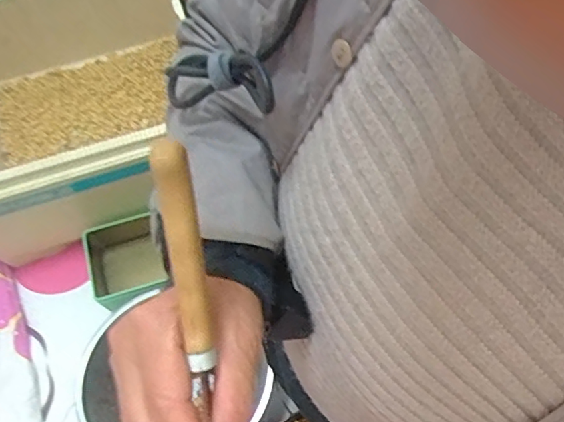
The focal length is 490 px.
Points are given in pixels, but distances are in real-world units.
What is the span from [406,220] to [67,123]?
2.840 ft

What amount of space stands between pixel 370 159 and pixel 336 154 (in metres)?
0.023

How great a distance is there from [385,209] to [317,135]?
68 millimetres

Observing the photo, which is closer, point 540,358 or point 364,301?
point 540,358

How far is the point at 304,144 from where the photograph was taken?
0.289 metres

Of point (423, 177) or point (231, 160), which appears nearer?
point (423, 177)

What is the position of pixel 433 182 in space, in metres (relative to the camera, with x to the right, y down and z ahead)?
(0.064, -0.012, 0.202)

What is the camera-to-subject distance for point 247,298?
0.272 meters

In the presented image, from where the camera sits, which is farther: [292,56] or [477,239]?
[292,56]

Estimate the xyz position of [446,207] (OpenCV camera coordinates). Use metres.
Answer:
(0.068, -0.002, 0.198)

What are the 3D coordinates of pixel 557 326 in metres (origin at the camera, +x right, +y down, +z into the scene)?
(0.106, 0.044, 0.172)

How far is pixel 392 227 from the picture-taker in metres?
0.222

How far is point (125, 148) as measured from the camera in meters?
0.713

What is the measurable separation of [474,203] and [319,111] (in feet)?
0.347

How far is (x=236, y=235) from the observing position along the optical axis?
0.974 ft

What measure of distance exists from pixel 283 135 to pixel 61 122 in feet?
2.526

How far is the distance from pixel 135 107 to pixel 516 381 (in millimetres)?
879

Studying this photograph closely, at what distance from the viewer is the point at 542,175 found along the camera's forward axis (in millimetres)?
170

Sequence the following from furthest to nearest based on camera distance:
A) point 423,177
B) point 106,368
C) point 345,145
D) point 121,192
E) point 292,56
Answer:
1. point 121,192
2. point 106,368
3. point 292,56
4. point 345,145
5. point 423,177

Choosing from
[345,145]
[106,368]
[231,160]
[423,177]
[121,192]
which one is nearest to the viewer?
[423,177]

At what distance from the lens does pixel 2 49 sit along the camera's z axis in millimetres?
960

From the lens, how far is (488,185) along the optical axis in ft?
0.610

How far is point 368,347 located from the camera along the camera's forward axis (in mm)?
254
